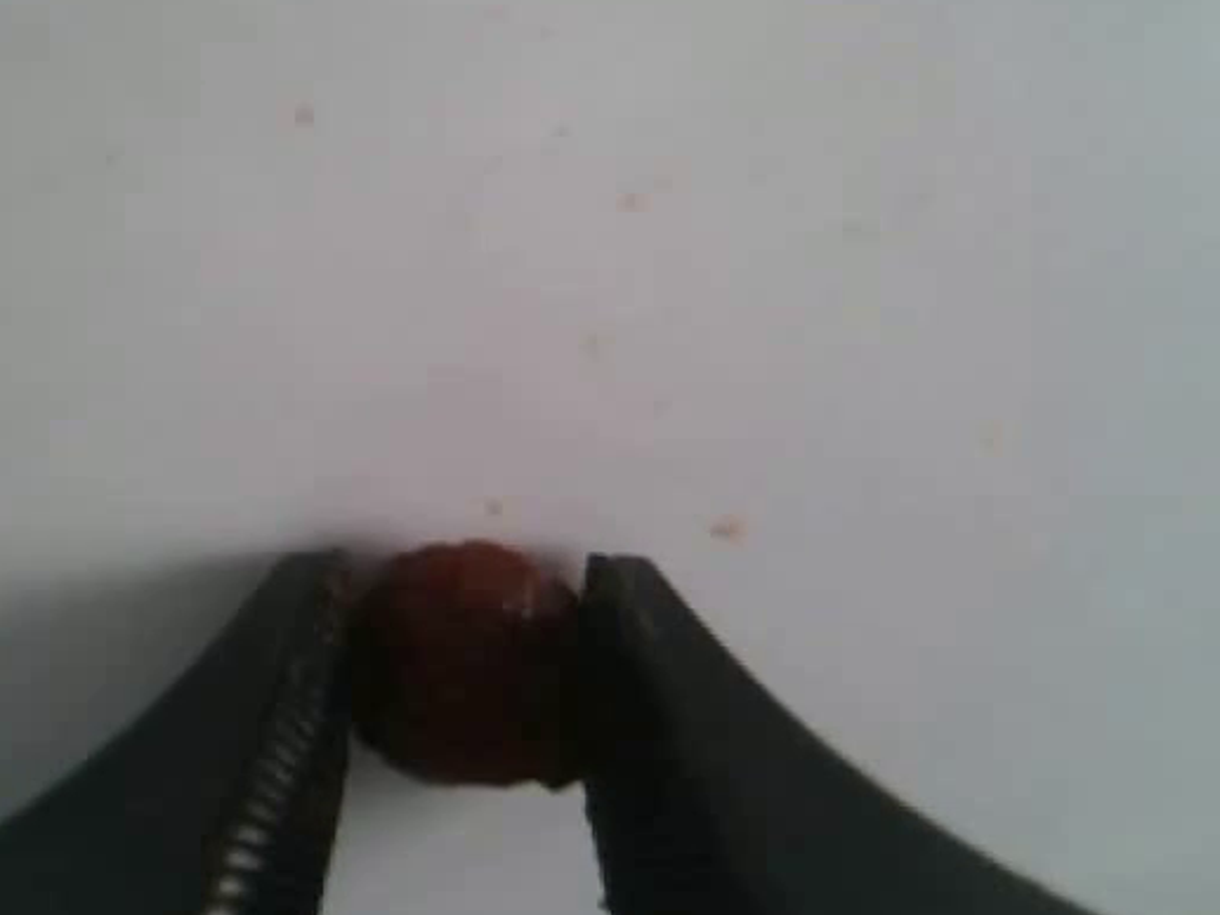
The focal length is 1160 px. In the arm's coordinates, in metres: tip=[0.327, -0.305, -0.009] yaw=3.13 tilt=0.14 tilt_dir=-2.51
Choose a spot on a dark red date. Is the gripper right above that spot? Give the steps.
Dark red date: pixel (458, 659)
Where the gripper would land: (477, 639)
Error right in the picture ≈ -0.003 m
Error up in the picture ≈ 0.006 m
Picture right, in the arm's axes = (cos(yaw), sin(yaw)) = (cos(3.13), sin(3.13)) = (-1.000, 0.012)
Picture up, in the arm's axes = (-sin(yaw), cos(yaw)) = (-0.012, -1.000)
Move = error right * picture right + error up * picture up = -0.003 * (-1.000, 0.012) + 0.006 * (-0.012, -1.000) = (0.003, -0.006) m
Target = tip + move = (0.327, -0.305) + (0.003, -0.006) = (0.330, -0.311) m
Distance to move = sqrt(0.003^2 + (-0.006)^2) = 0.007 m
Lined up (within 0.02 m)? 0.007 < 0.02, so yes
